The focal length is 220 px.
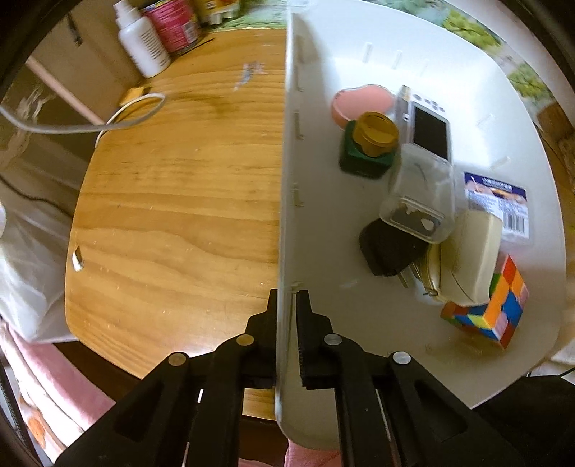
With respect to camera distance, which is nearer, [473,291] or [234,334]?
[473,291]

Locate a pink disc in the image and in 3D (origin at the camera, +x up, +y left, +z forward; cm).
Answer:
[359,102], at (12.0, -6.3, 15.9)

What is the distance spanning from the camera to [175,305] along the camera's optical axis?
16.0 cm

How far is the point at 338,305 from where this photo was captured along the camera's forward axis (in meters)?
0.152

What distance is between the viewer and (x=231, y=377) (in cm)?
5.7

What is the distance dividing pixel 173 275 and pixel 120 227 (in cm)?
7.9

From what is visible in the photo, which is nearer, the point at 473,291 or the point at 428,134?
the point at 473,291

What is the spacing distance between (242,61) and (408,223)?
0.248 m

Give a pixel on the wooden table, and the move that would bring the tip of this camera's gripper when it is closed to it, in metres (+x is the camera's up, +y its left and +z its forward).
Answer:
[173,201], offset (0.068, 0.099, 0.041)

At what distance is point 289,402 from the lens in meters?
0.142

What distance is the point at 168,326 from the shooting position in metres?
0.157

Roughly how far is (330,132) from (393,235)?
101 millimetres

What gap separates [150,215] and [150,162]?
2.18 inches

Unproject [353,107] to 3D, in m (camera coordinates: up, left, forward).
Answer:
(0.113, -0.056, 0.159)

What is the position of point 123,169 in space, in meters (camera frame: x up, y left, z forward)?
(0.074, 0.172, 0.177)

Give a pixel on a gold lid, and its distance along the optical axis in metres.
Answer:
(370, 147), 0.132 metres

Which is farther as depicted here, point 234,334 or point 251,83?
point 251,83

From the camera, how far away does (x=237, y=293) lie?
0.530 ft

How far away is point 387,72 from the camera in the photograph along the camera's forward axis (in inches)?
7.17

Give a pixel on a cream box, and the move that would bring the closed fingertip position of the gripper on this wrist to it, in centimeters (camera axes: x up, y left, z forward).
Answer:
(471, 259), offset (2.3, -10.9, -3.3)

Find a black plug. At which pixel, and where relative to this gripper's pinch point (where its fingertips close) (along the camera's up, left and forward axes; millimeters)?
(388, 248), offset (29, -67, 5)

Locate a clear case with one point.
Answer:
[421,194]

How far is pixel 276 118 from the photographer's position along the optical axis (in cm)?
18.1
